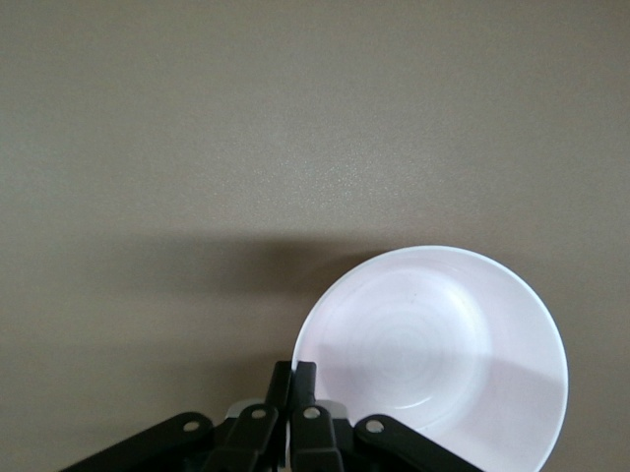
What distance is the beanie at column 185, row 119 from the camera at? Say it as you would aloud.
beanie not found
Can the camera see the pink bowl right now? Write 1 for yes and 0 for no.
1
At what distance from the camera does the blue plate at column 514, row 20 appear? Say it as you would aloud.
no blue plate in view
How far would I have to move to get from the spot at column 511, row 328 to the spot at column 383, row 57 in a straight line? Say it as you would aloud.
fourteen centimetres
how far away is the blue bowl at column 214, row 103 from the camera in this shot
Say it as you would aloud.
not in view
